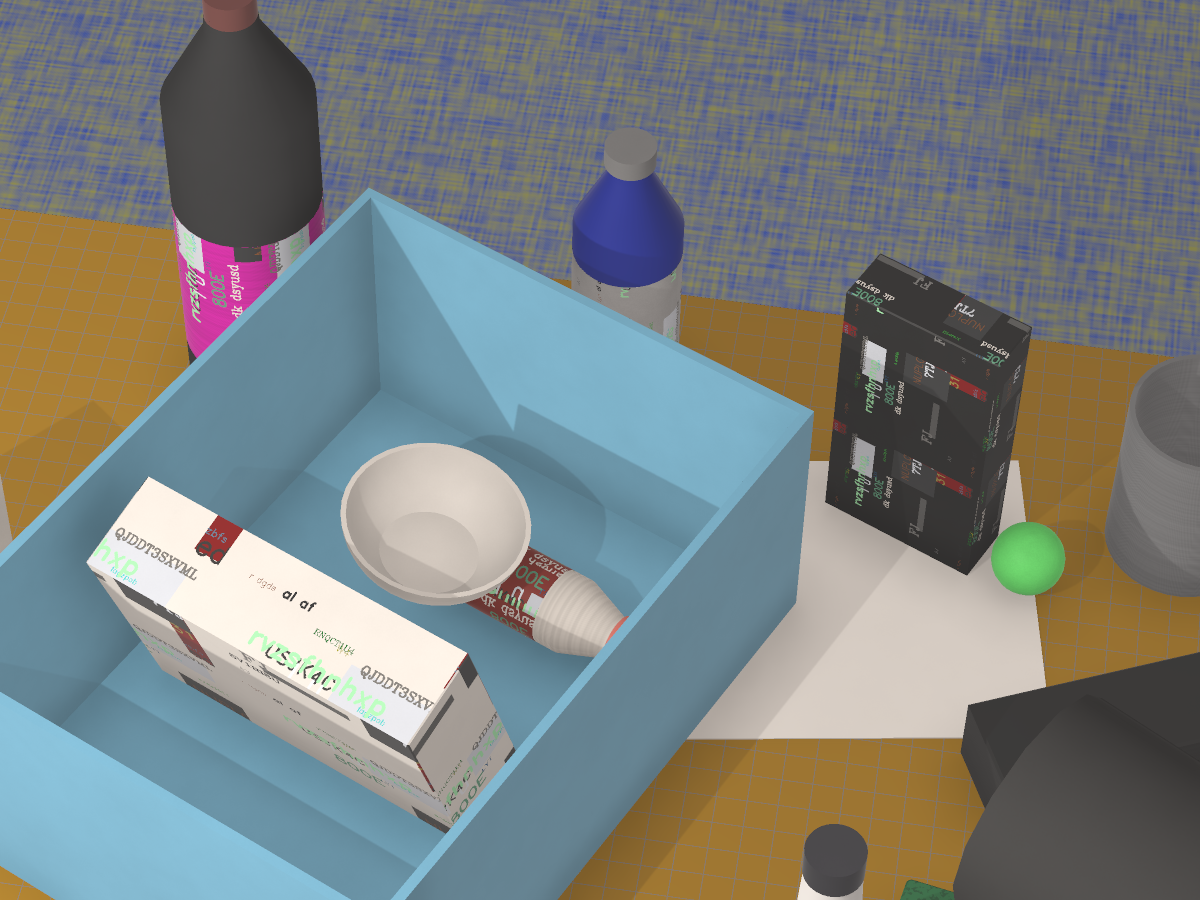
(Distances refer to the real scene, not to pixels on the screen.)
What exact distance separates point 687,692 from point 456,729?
0.161m

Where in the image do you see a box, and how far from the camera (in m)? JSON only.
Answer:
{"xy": [303, 655], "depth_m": 1.793}

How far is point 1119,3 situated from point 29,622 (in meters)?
1.911

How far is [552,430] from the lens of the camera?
2032mm

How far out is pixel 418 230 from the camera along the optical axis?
1.977 meters

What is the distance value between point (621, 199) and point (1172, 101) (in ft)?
5.060

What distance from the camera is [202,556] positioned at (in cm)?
182.7

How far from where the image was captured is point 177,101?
6.314 feet

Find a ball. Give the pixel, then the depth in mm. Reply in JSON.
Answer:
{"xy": [1028, 558], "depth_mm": 1988}

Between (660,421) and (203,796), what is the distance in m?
0.331

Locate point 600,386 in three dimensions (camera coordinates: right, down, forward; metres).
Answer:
(0.000, -0.036, 1.974)

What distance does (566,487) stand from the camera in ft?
6.768

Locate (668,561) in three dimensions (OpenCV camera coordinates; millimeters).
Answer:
(40, 65, 2028)

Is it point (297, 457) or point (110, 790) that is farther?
point (297, 457)

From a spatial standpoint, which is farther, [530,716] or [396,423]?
[396,423]

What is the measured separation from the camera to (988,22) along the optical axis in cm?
347.2

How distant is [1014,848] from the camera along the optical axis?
1.402 meters

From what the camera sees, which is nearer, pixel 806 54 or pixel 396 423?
pixel 396 423

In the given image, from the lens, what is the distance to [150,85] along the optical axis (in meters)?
3.396
